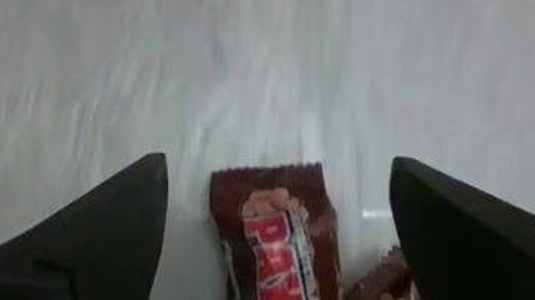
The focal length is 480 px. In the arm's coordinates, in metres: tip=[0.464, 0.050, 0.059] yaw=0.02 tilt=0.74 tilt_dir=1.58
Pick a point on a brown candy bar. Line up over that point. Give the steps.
Brown candy bar: pixel (270, 203)
Where the gripper would land: (269, 202)
Error right in the picture ≈ 0.000 m
Error up in the picture ≈ -0.001 m
Picture right, in the arm's axes = (cos(yaw), sin(yaw)) = (cos(0.02), sin(0.02)) = (1.000, 0.020)
Picture up, in the arm's axes = (-sin(yaw), cos(yaw)) = (-0.020, 1.000)
Move = error right · picture right + error up · picture up = 0.000 · (1.000, 0.020) + (-0.001) · (-0.020, 1.000) = (0.000, -0.001) m
Target = tip + move = (0.464, 0.050) + (0.000, -0.001) = (0.464, 0.049) m
Length of the move = √(0.000² + (-0.001)²) = 0.001 m
Lined up before moving (within 0.02 m)? 0.001 < 0.02, so yes
